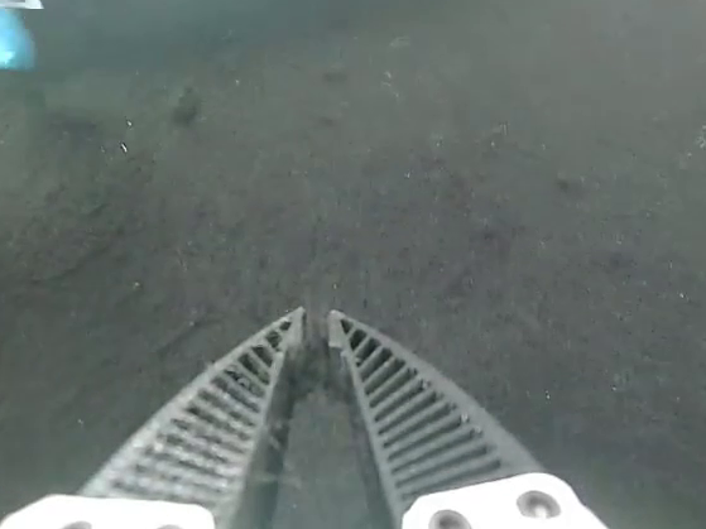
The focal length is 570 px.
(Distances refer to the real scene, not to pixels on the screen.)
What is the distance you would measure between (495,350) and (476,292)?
2.6cm

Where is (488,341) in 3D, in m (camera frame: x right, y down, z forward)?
(0.052, 0.030, 0.218)

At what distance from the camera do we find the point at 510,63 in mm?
307

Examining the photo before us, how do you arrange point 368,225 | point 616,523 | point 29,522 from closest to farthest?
point 29,522, point 616,523, point 368,225

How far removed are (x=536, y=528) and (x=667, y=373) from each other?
0.16 m

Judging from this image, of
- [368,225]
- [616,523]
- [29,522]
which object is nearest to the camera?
[29,522]

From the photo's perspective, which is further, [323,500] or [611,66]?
[611,66]

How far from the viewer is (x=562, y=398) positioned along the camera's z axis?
204 mm

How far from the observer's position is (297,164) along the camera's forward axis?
27.4 cm

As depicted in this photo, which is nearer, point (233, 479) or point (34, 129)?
point (233, 479)

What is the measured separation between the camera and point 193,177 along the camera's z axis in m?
0.27

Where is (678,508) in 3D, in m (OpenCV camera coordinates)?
(0.105, 0.079, 0.182)

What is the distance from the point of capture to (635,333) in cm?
21.6

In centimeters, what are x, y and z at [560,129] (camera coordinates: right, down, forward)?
(10.3, -6.7, 27.7)

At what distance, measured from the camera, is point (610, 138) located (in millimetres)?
272

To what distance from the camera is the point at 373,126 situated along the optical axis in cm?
28.5

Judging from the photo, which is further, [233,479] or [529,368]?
[529,368]

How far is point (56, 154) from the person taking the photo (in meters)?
0.29

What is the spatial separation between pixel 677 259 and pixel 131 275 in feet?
0.75

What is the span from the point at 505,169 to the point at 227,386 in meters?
0.20

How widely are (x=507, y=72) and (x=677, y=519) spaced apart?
224mm

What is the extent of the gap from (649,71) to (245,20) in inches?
9.11

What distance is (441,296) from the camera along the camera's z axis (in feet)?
0.76
